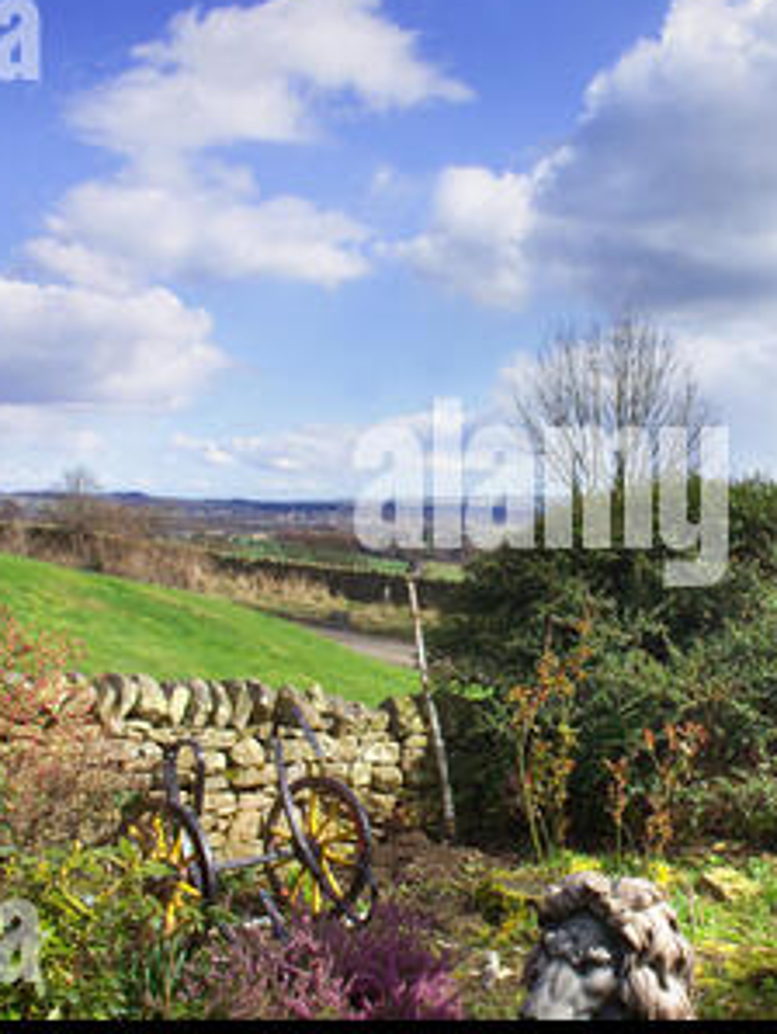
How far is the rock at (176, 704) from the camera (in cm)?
684.2
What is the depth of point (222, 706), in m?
7.018
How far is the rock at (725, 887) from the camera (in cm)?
631.6
